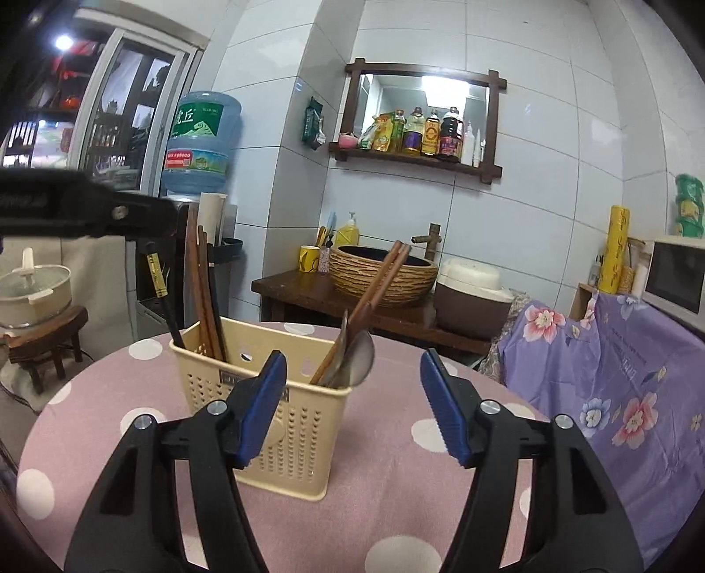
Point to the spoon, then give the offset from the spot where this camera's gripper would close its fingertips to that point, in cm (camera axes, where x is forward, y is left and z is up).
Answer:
(359,359), offset (4.6, -0.3, -1.3)

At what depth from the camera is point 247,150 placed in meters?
0.898

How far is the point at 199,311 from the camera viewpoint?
21.4 centimetres

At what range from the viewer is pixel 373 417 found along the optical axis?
1.165ft

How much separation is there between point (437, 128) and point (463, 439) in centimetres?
117.7

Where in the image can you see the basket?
(302, 439)

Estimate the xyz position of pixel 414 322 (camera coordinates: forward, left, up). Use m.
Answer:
(0.762, -0.176, -0.109)

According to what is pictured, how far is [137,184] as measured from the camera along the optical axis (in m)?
0.800

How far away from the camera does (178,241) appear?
730mm

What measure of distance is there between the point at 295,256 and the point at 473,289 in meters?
0.770

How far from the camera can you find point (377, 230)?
121.2 centimetres

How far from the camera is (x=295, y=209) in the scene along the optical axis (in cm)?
107.8

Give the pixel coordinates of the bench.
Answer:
[46, 331]

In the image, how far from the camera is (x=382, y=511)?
0.660 feet

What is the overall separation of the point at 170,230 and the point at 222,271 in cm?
95.4

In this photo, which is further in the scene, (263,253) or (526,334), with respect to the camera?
(263,253)

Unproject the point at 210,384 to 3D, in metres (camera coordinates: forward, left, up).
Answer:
(0.174, 0.108, -0.075)

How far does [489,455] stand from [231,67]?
1465 mm

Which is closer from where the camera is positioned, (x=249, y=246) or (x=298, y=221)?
(x=249, y=246)

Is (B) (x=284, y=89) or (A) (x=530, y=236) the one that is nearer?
(B) (x=284, y=89)
